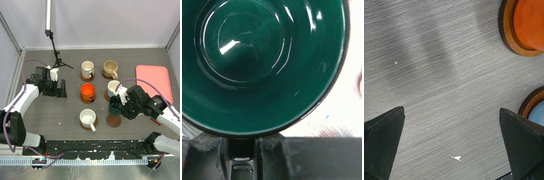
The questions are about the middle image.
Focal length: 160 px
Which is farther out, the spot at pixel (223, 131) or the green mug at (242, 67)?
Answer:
green mug at (242, 67)
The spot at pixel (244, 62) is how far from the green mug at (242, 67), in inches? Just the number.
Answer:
0.2
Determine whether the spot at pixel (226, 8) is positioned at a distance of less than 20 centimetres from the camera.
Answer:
Yes.
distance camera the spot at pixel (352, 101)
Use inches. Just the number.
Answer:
11.9
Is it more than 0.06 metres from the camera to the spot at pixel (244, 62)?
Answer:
Yes.
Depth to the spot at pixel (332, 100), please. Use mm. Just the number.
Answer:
296
